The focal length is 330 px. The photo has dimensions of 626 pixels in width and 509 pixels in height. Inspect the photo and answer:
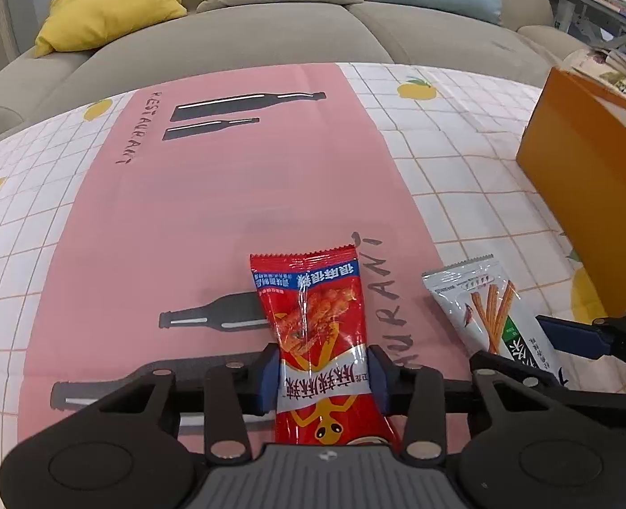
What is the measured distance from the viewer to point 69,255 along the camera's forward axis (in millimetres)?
214

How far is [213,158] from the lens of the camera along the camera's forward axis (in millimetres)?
279

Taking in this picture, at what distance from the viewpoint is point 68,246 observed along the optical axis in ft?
0.721

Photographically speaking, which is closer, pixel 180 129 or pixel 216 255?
pixel 216 255

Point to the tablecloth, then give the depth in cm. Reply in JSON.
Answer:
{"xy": [235, 197], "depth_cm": 24.7}

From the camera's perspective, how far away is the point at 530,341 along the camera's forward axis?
15.6 centimetres

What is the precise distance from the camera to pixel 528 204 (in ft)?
0.830

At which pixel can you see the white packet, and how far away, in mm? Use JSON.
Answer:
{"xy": [481, 305], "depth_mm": 171}

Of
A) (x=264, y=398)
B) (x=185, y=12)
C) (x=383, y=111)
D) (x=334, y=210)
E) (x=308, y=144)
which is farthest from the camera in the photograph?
(x=185, y=12)

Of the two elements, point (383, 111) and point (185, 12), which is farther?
point (185, 12)

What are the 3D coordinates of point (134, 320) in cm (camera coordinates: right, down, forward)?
(-11.1, 4.0, 18.4)

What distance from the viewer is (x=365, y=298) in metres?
0.195

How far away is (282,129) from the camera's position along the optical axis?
0.306m

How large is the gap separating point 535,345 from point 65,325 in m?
0.298

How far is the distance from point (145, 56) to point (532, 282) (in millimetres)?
680

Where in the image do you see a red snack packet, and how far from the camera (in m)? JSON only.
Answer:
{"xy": [312, 305], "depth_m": 0.157}

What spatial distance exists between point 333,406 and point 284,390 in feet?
0.074

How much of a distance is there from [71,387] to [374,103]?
384mm

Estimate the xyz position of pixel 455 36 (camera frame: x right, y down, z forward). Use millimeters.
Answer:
(313, -499, 584)

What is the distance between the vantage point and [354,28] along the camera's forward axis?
57.3 cm
